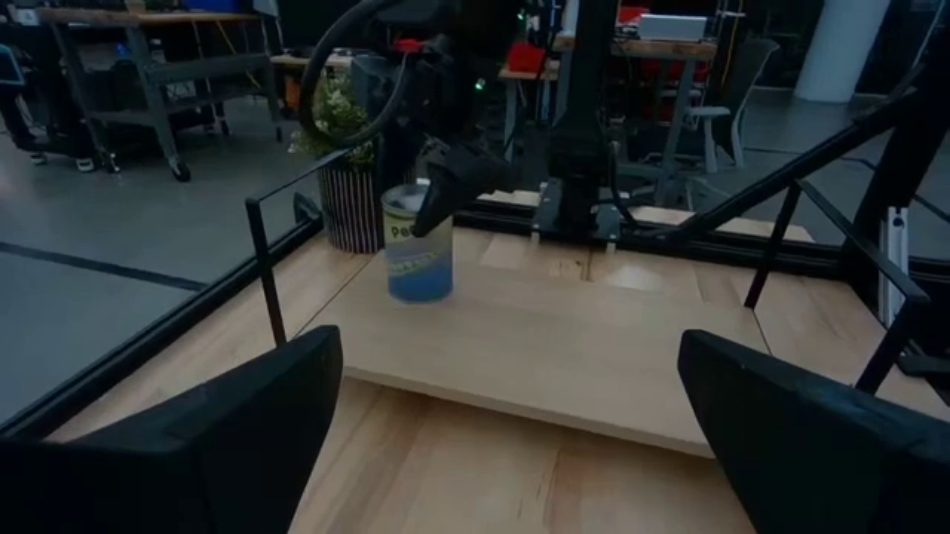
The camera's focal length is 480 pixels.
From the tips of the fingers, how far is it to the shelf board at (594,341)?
334 millimeters.
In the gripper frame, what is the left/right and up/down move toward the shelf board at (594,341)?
92 millimeters right; 149 millimeters down.
